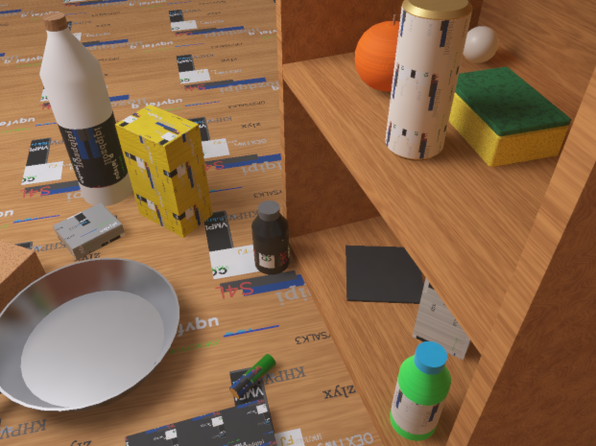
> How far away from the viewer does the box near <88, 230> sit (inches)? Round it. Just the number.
33
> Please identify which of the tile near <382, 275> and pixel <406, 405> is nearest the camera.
pixel <406, 405>
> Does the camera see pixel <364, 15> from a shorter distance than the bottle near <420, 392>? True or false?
False
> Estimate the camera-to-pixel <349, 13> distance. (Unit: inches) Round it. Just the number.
25
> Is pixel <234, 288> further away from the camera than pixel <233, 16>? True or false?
False
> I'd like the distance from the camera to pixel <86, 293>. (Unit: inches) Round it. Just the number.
30
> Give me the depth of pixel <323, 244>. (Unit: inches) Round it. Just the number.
32
